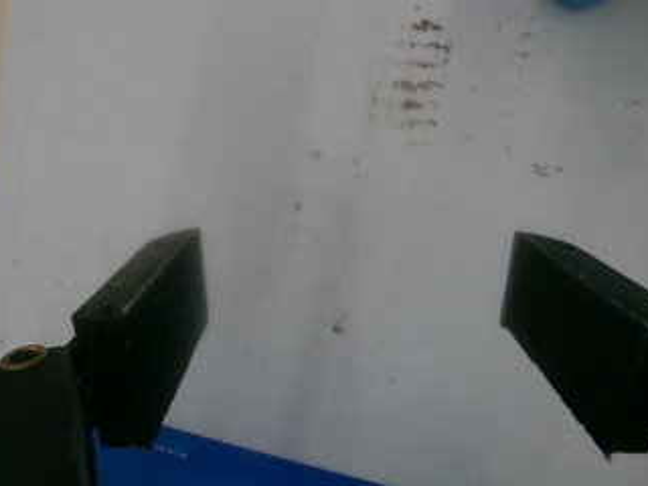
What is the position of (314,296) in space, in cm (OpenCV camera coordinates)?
(-0.6, 3.2, 25.9)

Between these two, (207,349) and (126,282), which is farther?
(207,349)

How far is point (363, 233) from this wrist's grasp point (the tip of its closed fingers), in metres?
0.143

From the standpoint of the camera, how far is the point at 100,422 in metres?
0.073

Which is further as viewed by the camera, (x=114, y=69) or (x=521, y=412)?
(x=114, y=69)

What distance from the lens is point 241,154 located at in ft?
0.859

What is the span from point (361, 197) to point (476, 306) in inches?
3.54

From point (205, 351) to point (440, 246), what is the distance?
154 mm

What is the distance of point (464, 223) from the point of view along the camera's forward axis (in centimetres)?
25.0

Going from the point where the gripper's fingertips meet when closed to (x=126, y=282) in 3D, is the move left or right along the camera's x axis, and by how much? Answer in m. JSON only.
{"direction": "left", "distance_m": 0.042}

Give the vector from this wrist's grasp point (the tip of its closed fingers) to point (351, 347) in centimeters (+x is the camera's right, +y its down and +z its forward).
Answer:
(0.9, 5.3, 14.4)

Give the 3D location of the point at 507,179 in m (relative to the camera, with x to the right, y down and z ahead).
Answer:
(0.102, -0.036, 0.247)

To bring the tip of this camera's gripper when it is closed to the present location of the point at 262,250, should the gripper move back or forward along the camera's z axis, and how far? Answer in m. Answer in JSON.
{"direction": "forward", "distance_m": 0.148}

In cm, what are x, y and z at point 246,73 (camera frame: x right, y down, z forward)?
(-4.7, -10.1, 26.1)

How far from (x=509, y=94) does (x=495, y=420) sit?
18.3cm

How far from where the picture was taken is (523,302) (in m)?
0.097

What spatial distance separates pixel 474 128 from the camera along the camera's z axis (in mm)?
248

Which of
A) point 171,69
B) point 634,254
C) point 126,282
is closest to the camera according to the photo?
point 126,282

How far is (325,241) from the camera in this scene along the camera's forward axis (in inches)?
10.15

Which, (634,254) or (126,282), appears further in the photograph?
(634,254)

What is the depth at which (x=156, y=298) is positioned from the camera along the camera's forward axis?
0.078 m

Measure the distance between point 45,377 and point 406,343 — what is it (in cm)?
21.5

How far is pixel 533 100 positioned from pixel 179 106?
205 mm

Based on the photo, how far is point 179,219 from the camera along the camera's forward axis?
267 millimetres

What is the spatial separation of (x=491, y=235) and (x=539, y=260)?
16.5 centimetres

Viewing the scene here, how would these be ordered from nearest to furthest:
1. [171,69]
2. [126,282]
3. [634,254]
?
[126,282] → [634,254] → [171,69]

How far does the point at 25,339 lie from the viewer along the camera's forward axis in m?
0.281
